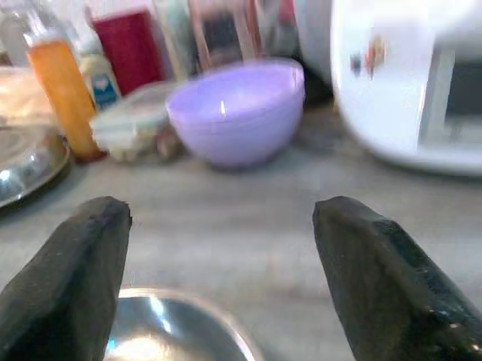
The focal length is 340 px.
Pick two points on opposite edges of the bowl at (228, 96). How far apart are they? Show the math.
Physical size ≈ 12.8 cm
Opposite edges: (170, 116), (303, 71)
Size in pixels = √((303 − 170)² + (116 − 71)²) = 140 px
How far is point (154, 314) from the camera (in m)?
0.202
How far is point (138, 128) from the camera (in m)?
0.371
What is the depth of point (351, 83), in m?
0.273
